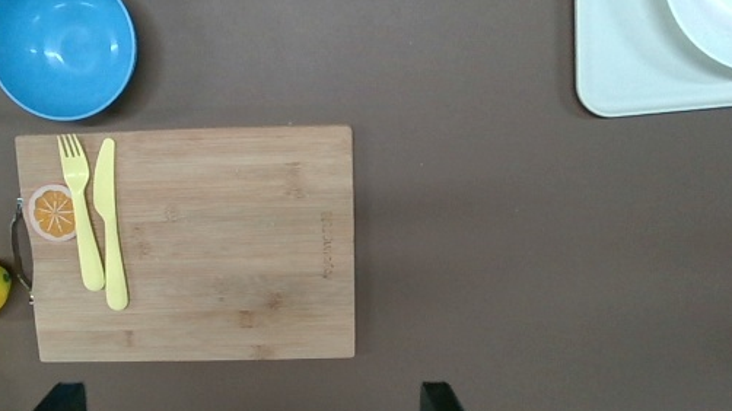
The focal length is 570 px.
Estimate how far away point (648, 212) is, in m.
0.557
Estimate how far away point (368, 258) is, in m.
0.572
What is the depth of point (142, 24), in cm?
54.1
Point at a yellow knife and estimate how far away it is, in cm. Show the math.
Position in the image: (111, 222)
Edge pixels: (102, 142), (116, 309)
Size in the image = sqrt((116 - 102)^2 + (309 - 142)^2) = 168 px
Real size ≈ 16.9 cm
Distance = focal length * real size / size in the image = 570 * 16.9 / 168 = 57.3 cm
